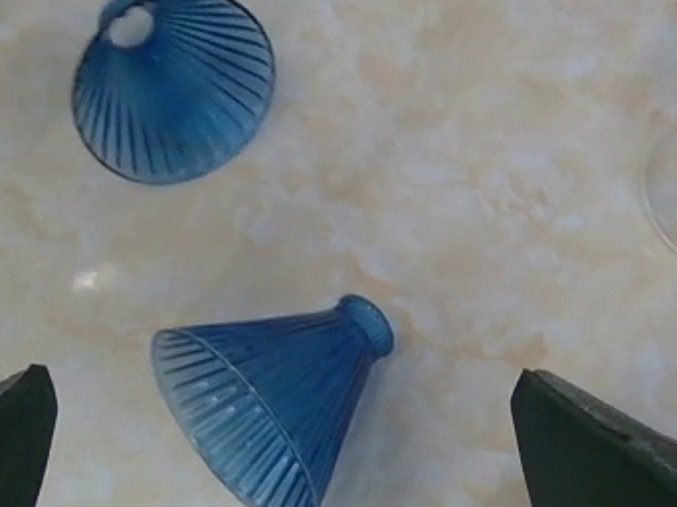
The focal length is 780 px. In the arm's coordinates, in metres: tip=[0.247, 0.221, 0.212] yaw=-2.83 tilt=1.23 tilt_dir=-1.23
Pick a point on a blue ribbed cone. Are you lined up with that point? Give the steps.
Blue ribbed cone: pixel (260, 395)
Where the gripper would land if it went straight down: (322, 470)
Gap right in the picture ≈ -0.020 m
Gap up in the picture ≈ 0.024 m
Picture right, in the arm's axes = (cos(yaw), sin(yaw)) = (cos(-2.83), sin(-2.83)) = (-0.952, -0.307)
Picture up, in the arm's axes = (-sin(yaw), cos(yaw)) = (0.307, -0.952)
Move = gap right × picture right + gap up × picture up = -0.020 × (-0.952, -0.307) + 0.024 × (0.307, -0.952) = (0.026, -0.017) m
New position = tip + move = (0.247, 0.221) + (0.026, -0.017) = (0.273, 0.204) m
Distance to move = √(0.026² + (-0.017)²) = 0.031 m
Lined up (within 0.02 m)? 0.031 ≥ 0.02, so no
